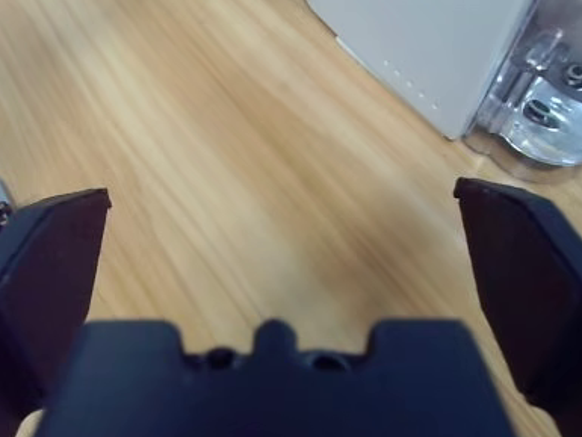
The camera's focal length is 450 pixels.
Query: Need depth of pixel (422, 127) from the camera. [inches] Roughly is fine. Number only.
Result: 12
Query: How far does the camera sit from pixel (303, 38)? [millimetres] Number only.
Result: 355
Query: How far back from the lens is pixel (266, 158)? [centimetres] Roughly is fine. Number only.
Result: 32
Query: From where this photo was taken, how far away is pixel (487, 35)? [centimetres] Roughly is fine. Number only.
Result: 23
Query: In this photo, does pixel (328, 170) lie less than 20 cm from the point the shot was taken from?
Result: No.
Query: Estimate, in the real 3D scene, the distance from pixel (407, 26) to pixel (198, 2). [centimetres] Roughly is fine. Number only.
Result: 20
